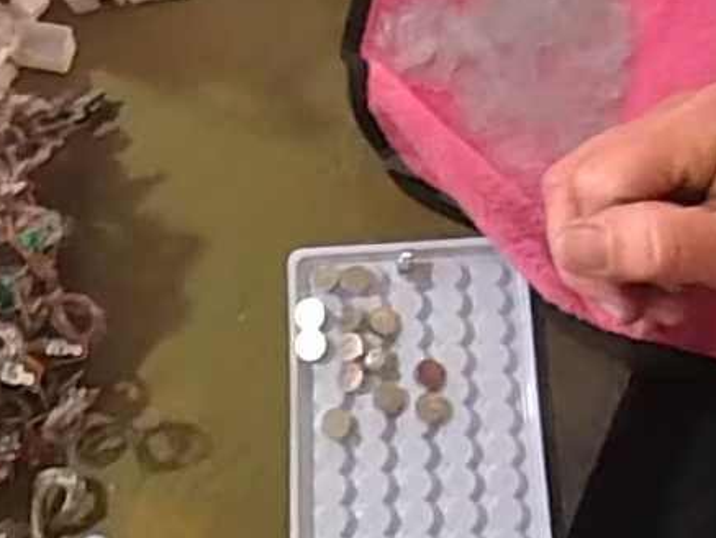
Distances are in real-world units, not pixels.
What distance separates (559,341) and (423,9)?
0.512 ft

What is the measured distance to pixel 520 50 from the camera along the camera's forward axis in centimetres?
40.8

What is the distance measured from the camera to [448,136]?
0.38 meters

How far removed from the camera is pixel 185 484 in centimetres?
38.1

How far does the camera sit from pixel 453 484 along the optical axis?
36.7cm

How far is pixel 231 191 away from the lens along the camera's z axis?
0.42 metres

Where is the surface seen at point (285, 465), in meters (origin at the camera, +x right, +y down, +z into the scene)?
(-0.028, 0.075, 0.381)

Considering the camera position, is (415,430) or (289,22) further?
(289,22)

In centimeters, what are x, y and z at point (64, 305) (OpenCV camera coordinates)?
(-11.5, 1.4, 38.7)

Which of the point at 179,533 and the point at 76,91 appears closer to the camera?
the point at 179,533

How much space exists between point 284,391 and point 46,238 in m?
0.11

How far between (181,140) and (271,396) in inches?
4.76

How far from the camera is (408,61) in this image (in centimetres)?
41.8

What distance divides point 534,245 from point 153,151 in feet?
0.56

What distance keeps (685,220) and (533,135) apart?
0.371 feet

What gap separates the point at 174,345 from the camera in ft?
1.31

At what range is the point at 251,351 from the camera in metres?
0.40

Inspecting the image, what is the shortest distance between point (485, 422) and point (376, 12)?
0.608 ft

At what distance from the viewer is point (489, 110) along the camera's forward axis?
0.41m

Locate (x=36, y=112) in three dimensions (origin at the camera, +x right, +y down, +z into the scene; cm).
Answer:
(-13.2, -6.4, 40.4)
